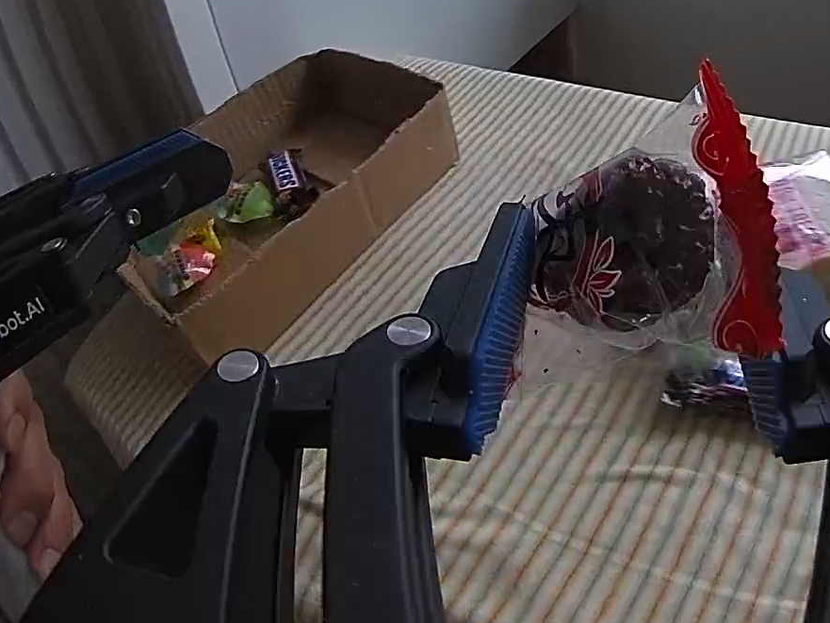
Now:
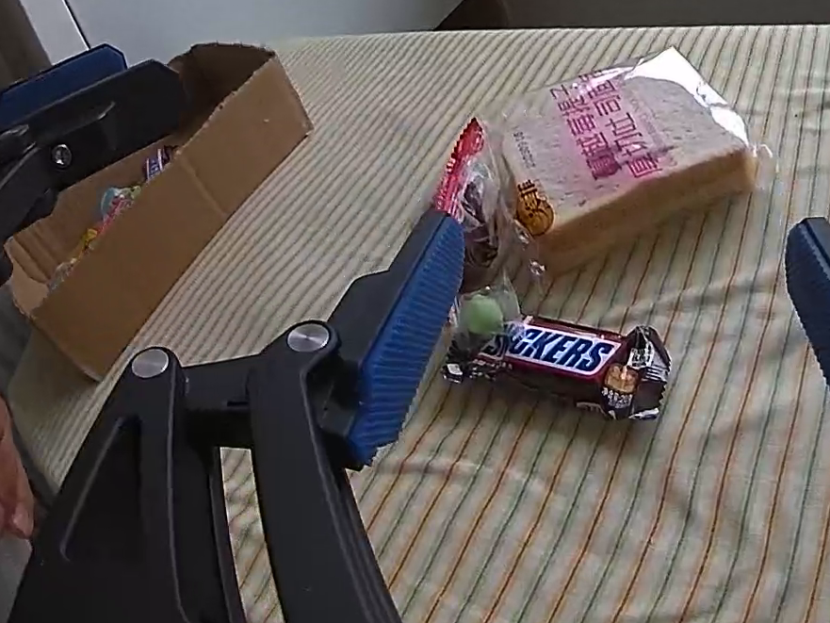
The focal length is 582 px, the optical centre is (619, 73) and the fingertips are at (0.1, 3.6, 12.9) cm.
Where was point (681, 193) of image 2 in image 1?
out of view
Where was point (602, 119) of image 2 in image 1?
[781, 205]
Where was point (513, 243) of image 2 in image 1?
[714, 299]
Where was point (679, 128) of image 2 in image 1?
out of view
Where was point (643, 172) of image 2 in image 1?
[816, 252]
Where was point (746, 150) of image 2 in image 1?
out of view
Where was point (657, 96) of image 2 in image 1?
[818, 192]
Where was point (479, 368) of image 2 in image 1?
[696, 395]
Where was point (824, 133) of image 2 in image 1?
out of view
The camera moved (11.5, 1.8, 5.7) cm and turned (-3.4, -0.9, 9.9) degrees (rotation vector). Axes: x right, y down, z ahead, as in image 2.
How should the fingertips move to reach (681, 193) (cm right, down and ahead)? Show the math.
Match in image 1: out of view, so can't triangulate
Depth: about 24.4 cm
Right of the camera = (x - centre x) * depth / focal length = (681 - 619) * 24.4 / 582 = 2.6 cm
Down from the camera = (y - centre y) * depth / focal length = (193 - 73) * 24.4 / 582 = 5.0 cm
Offset = (right, down, depth) - fingertips = (2.6, 5.0, 24.4) - (0.1, 3.6, 12.9) = (2.5, 1.4, 11.5) cm
Between the fingers? no
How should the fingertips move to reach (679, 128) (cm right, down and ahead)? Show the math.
Match in image 1: out of view, so can't triangulate
Depth: about 25.6 cm
Right of the camera = (x - centre x) * depth / focal length = (679 - 619) * 25.6 / 582 = 2.6 cm
Down from the camera = (y - centre y) * depth / focal length = (128 - 73) * 25.6 / 582 = 2.4 cm
Offset = (right, down, depth) - fingertips = (2.6, 2.4, 25.6) - (0.1, 3.6, 12.9) = (2.5, -1.2, 12.7) cm
Between the fingers? no
